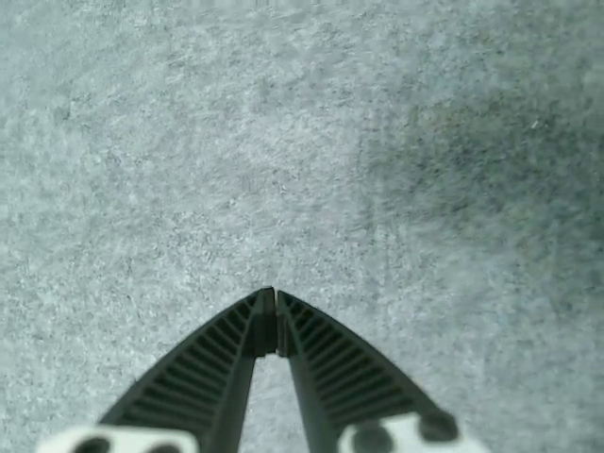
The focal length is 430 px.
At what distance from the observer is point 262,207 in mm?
213

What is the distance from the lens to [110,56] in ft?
0.706

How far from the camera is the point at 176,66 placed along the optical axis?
0.210m

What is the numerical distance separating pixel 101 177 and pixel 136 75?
56mm

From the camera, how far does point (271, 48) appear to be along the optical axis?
20.0cm

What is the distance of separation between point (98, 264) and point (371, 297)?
0.147 meters

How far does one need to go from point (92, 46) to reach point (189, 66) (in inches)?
2.06

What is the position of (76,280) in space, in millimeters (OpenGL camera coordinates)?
(-120, -32, -239)

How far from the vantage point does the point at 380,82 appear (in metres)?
0.188

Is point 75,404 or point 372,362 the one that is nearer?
point 372,362

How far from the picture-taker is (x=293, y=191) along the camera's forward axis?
0.687ft

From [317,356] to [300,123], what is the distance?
0.129 meters

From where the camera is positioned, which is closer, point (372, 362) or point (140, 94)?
point (372, 362)

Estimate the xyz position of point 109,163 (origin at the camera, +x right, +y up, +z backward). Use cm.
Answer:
(-9.6, 3.1, -22.5)

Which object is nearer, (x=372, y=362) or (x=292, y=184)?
(x=372, y=362)

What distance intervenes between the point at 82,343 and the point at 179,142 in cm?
12.7

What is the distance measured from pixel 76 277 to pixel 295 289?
4.88 inches

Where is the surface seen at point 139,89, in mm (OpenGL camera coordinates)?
(-77, 66, -216)

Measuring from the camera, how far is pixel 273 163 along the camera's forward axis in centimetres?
21.0

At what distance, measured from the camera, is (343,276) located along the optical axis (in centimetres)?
20.5

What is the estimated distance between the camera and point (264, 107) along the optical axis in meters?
0.207
